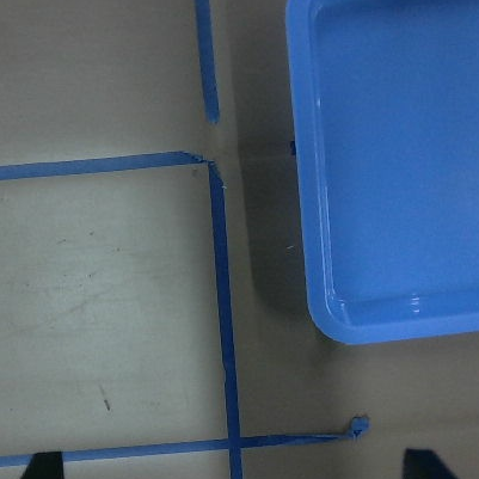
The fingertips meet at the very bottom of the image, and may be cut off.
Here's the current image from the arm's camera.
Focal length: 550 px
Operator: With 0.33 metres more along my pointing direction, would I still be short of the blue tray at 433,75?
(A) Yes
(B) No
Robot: (B)
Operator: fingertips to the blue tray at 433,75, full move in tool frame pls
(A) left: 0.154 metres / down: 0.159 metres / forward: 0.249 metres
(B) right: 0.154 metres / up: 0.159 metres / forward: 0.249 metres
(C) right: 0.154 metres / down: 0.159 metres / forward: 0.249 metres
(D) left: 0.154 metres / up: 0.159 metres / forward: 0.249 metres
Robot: (B)
